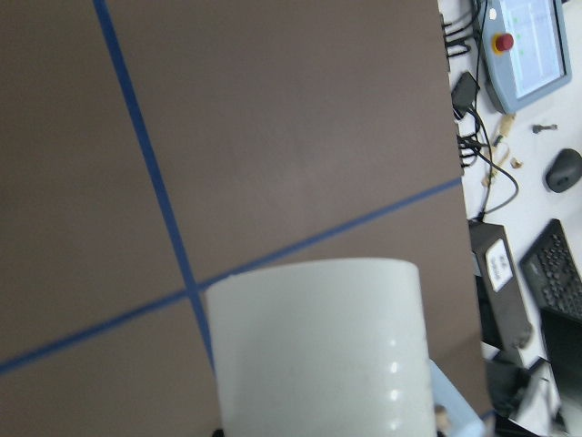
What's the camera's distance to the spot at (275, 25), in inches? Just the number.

16.8

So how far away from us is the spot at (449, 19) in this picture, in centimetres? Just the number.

65.8

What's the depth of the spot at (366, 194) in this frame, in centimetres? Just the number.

51.0

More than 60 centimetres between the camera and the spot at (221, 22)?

Nope.

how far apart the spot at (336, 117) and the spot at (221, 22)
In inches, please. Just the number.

6.2

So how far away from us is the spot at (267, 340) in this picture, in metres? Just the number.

0.110

